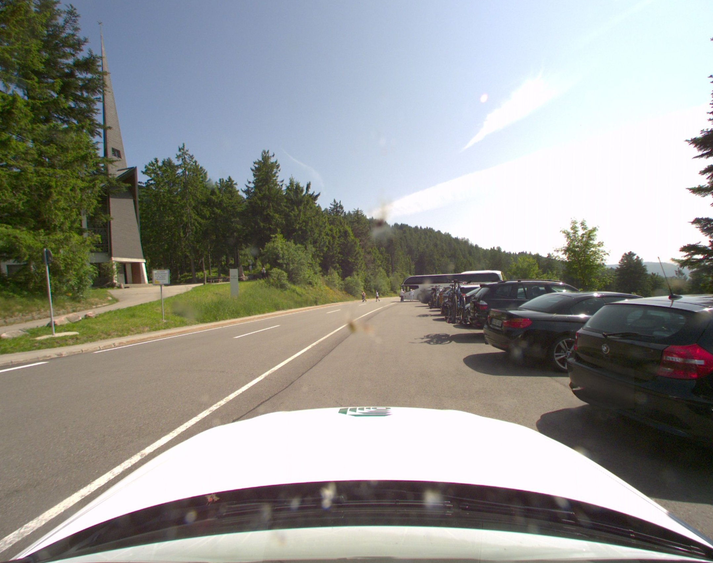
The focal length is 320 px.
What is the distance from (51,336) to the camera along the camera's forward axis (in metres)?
11.7

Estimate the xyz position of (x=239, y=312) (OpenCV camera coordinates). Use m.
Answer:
(-8.64, 2.28, 23.69)

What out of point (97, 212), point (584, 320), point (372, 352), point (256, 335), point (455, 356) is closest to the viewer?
point (584, 320)

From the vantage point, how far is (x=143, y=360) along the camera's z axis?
7.84 meters

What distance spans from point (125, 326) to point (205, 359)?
9.93 meters

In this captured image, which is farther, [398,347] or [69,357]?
[69,357]

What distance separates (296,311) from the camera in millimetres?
27907

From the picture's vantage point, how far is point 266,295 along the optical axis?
3132 cm

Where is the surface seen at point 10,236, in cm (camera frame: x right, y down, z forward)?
(-1666, -212, 1560)

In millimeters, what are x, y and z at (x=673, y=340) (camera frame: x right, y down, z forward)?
(2712, 497, 2712)

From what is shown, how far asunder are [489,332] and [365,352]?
111 inches

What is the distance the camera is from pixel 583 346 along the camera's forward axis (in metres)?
3.48

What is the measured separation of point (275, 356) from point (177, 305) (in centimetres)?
1666

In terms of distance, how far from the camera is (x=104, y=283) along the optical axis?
33.0 meters

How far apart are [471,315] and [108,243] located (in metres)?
39.1

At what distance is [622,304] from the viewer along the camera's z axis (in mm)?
3265

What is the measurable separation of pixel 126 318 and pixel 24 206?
25.3ft

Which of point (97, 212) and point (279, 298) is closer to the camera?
point (97, 212)

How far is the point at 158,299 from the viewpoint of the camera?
2254cm

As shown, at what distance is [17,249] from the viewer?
17.7 m

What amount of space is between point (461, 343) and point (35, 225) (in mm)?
23625

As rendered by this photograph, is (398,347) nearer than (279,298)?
Yes

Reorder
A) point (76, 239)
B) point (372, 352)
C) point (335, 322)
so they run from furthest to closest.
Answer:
point (76, 239)
point (335, 322)
point (372, 352)
